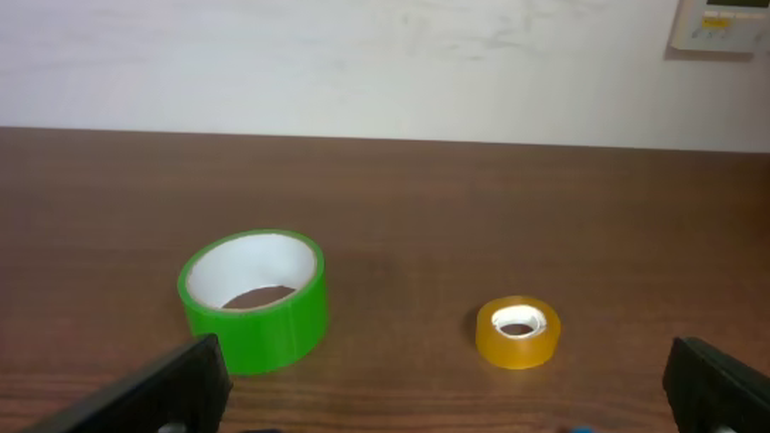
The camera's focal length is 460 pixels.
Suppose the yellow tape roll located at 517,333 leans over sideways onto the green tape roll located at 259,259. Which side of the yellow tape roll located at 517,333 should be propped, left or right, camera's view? left
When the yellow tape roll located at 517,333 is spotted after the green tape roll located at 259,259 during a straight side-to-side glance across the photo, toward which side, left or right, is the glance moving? right
